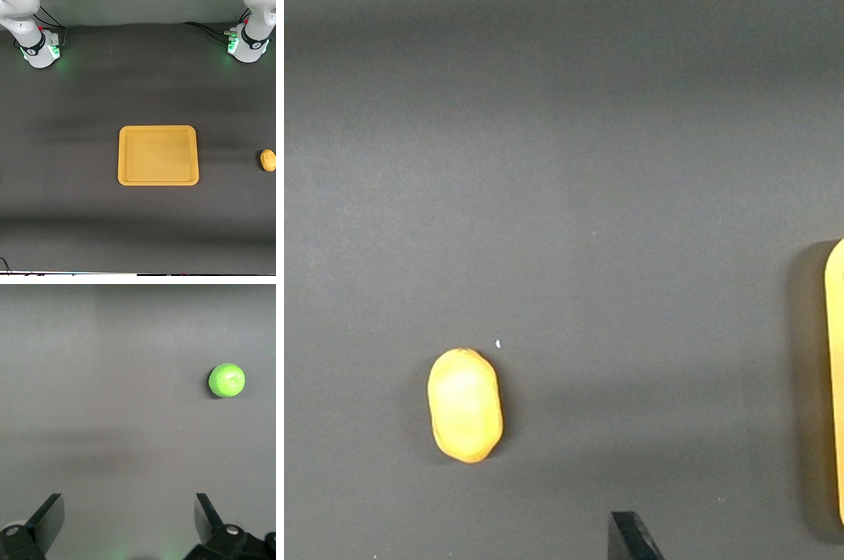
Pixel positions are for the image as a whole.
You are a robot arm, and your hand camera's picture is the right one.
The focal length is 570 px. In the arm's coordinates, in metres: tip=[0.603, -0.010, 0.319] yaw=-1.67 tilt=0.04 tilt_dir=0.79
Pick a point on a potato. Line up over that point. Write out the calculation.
Potato: at (465, 406)
Spot straight below the gripper: (478, 393)
Error right in the picture ≈ -0.011 m
Error up in the picture ≈ -0.010 m
Picture right, in the arm's axes = (cos(yaw), sin(yaw)) = (cos(-1.67), sin(-1.67)) = (-0.099, -0.995)
Picture up, in the arm's axes = (-sin(yaw), cos(yaw)) = (0.995, -0.099)
Move = error right × picture right + error up × picture up = -0.011 × (-0.099, -0.995) + (-0.010) × (0.995, -0.099) = (-0.009, 0.012) m
Target = tip + move = (0.603, -0.010) + (-0.009, 0.012) = (0.594, 0.002) m
Length of the move = √((-0.009)² + 0.012²) = 0.015 m
Lined up to begin with (within 0.02 m)? 0.015 < 0.02, so yes
